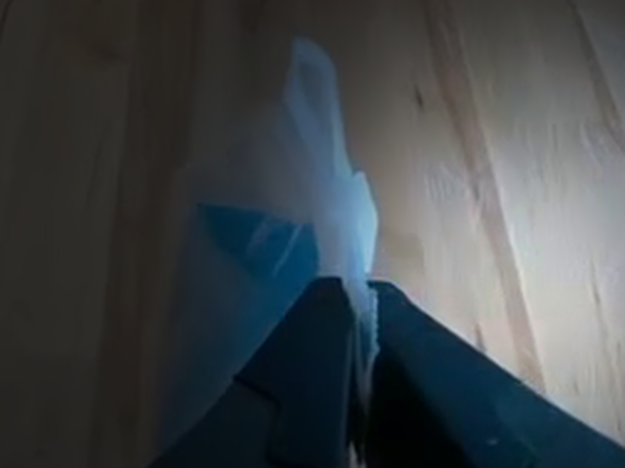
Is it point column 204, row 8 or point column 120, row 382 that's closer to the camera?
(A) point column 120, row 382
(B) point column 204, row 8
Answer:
A
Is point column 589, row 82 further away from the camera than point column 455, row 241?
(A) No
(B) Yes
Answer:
B
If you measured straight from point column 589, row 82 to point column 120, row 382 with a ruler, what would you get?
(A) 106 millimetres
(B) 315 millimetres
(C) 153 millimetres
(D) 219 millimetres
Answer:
B
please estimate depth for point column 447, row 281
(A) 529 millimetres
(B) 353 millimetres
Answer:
B
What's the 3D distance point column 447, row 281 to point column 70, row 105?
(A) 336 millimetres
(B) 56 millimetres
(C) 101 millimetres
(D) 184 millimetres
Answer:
D
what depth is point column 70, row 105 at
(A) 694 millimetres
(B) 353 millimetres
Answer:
B
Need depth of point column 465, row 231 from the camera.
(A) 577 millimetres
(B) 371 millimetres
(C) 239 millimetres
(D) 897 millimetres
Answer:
B
